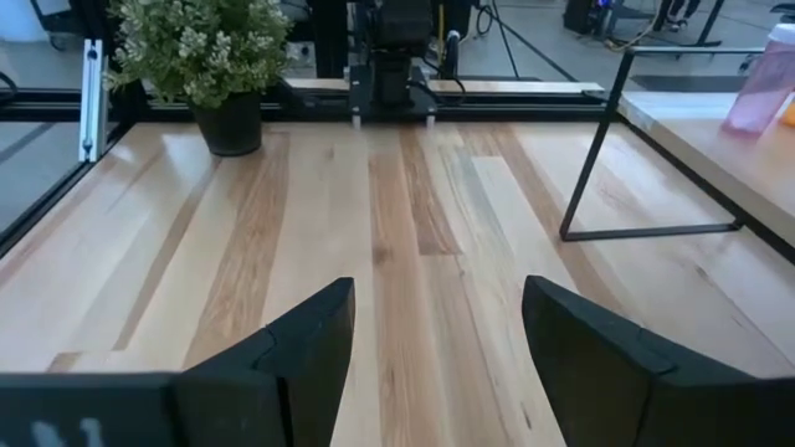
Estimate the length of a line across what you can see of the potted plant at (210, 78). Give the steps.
Physical span ~ 16.4 cm
Opposite edges: (107, 78), (277, 78)
Apparent span = 277 - 107 = 170 px
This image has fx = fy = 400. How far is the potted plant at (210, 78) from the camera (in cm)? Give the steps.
Distance from the camera = focal length * physical span / apparent span = 400 * 16.4 / 170 = 38.6 cm
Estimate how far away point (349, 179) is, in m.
0.471
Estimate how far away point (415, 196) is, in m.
0.449
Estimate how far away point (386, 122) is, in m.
0.599
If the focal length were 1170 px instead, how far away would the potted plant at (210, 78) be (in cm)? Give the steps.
Distance from the camera = focal length * physical span / apparent span = 1170 * 16.4 / 170 = 112.9 cm
